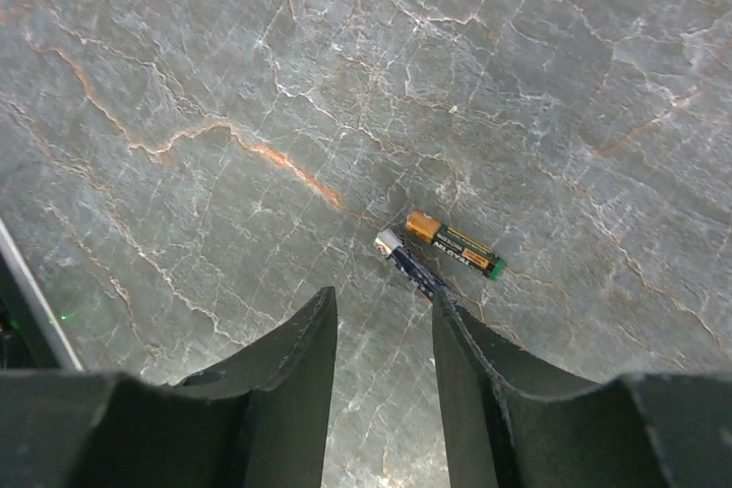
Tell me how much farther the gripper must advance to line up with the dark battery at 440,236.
about 3.3 cm
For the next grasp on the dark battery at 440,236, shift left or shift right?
right
